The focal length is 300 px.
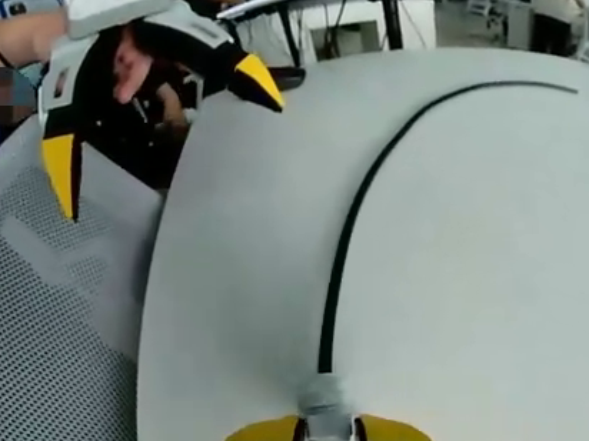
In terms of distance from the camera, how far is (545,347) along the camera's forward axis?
101mm

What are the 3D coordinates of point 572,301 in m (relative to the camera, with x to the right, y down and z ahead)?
(0.155, 0.038, 0.111)

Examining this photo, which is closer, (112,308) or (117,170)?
(112,308)

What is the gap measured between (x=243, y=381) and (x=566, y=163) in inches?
12.07

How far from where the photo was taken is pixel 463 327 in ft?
0.408

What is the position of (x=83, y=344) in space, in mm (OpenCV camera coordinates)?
(-154, 80, 165)

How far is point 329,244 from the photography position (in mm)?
183

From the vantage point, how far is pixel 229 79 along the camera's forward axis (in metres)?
0.194

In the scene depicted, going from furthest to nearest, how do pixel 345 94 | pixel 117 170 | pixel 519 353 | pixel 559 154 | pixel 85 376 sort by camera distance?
1. pixel 345 94
2. pixel 117 170
3. pixel 559 154
4. pixel 85 376
5. pixel 519 353

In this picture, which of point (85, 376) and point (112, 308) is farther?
point (112, 308)

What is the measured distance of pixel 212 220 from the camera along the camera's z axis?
23.2 cm

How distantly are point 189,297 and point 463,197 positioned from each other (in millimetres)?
195

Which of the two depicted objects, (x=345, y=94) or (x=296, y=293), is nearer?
(x=296, y=293)

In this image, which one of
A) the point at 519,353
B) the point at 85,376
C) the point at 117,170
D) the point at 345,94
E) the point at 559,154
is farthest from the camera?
the point at 345,94

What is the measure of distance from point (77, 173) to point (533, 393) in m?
0.261

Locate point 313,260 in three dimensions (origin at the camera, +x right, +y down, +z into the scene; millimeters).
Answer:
(11, 24, 178)

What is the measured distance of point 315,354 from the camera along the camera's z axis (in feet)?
0.446

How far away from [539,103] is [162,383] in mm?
472

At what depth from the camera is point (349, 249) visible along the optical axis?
17.7cm

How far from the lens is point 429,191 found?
0.195 m

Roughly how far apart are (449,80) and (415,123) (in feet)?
0.478

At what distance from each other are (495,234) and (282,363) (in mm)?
147

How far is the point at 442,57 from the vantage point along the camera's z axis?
16.12 inches
